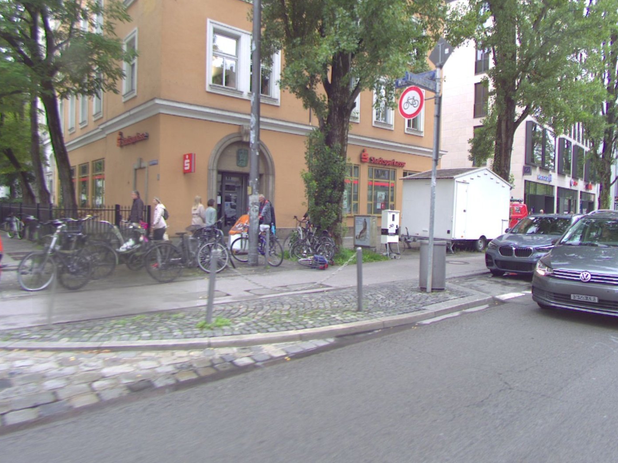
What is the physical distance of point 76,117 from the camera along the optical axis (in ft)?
84.7

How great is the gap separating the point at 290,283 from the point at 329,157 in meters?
4.76

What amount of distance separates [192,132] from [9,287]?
957 centimetres

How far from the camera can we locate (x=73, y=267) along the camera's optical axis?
17.1ft

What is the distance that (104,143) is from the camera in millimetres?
21161

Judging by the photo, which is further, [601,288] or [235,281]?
[235,281]

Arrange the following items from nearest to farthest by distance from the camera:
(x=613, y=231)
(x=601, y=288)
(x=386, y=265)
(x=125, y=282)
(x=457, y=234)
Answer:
1. (x=125, y=282)
2. (x=601, y=288)
3. (x=613, y=231)
4. (x=386, y=265)
5. (x=457, y=234)

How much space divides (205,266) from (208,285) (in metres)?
2.07

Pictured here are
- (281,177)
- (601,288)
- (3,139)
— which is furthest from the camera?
(3,139)

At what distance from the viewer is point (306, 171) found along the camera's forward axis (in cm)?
1196

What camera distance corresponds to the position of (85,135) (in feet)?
75.4

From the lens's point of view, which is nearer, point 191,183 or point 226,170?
point 191,183

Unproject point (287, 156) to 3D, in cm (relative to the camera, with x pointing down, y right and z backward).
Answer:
(-312, -95, -1881)

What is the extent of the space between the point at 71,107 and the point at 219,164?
16145 mm

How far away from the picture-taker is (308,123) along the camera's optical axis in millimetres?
19068

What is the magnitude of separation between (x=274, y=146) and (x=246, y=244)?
7919mm

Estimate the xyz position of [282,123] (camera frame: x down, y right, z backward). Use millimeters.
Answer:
(-4393, -1119, -18402)

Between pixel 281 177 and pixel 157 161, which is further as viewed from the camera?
pixel 281 177

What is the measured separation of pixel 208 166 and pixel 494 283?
11.0m

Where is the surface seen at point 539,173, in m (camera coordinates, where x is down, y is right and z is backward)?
(-4.50, 18.56, -34.97)

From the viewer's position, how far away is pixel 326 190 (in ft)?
39.9

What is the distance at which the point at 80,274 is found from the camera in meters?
5.26

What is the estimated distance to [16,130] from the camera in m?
21.7
